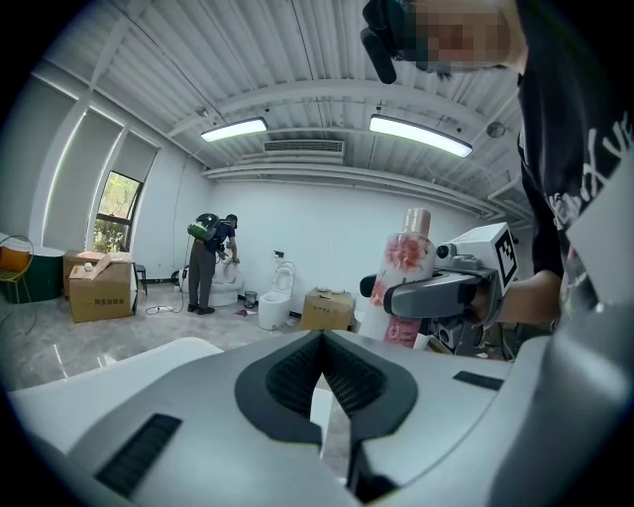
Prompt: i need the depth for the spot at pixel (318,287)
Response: 2.26 metres.

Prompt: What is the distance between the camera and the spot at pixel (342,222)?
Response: 2.59 metres.

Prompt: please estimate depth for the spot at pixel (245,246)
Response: 2.86 metres.

